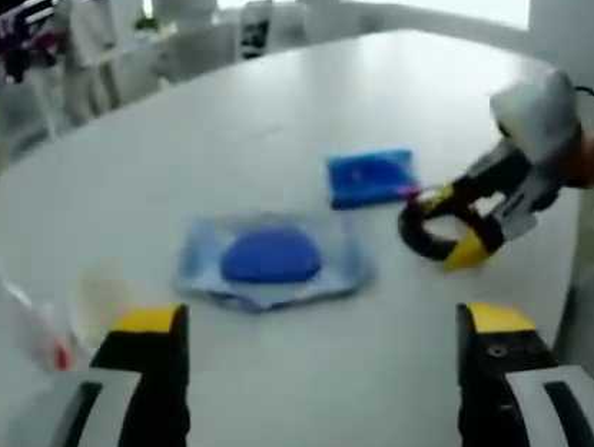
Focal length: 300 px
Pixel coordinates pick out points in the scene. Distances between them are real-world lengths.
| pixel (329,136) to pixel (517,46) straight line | 203.3cm |
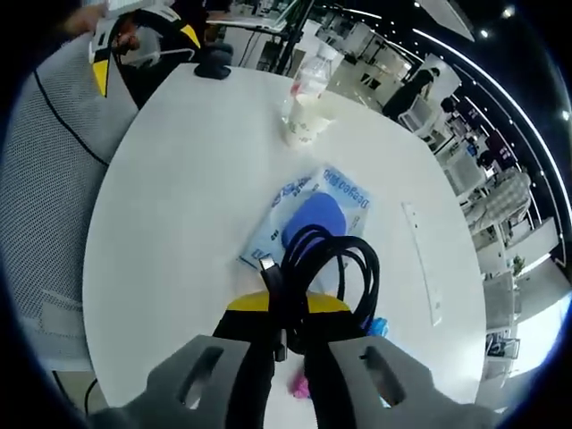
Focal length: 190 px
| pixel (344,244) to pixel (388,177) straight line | 36.2cm |
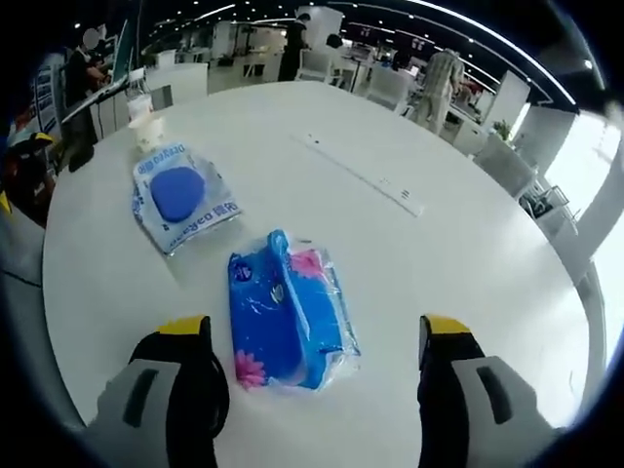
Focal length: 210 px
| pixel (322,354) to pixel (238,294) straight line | 8.7cm |
